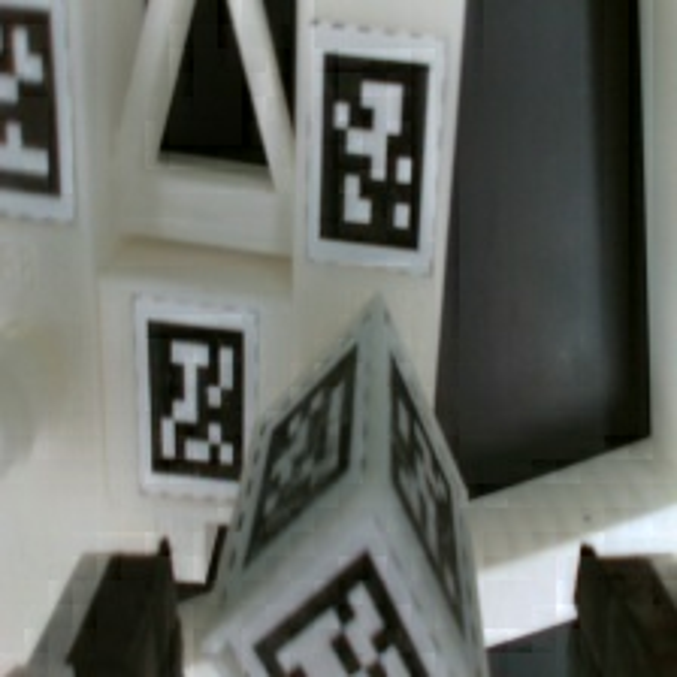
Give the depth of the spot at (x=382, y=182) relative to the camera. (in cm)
It's roughly 9.4 centimetres from the lens.

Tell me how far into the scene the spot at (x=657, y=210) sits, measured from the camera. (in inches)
Estimated at 7.4 inches.

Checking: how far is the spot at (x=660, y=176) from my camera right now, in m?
Its depth is about 0.184 metres.

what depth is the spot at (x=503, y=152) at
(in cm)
The camera is 19.1 centimetres from the spot at (x=503, y=152).

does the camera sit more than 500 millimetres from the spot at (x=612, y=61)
No.

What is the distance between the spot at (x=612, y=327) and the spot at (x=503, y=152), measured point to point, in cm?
About 6.6 centimetres, straight-line.

